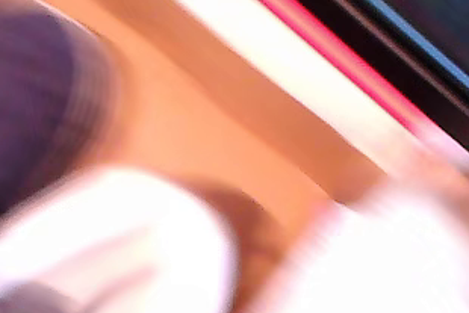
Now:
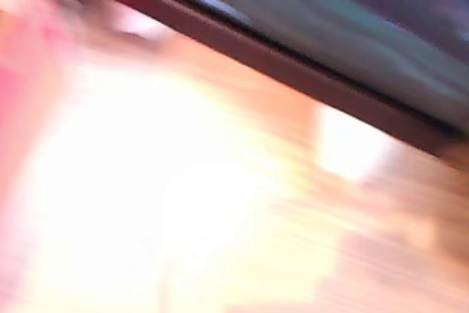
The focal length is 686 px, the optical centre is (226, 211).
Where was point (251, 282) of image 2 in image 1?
out of view
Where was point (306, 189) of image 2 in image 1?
out of view
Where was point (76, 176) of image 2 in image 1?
[297, 279]
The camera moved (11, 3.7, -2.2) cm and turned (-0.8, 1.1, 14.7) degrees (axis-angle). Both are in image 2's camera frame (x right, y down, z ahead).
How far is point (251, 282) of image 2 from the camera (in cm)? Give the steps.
In image 1: out of view, so can't triangulate
Depth: about 34.8 cm
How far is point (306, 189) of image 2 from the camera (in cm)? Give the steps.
In image 1: out of view, so can't triangulate
Depth: about 36.2 cm
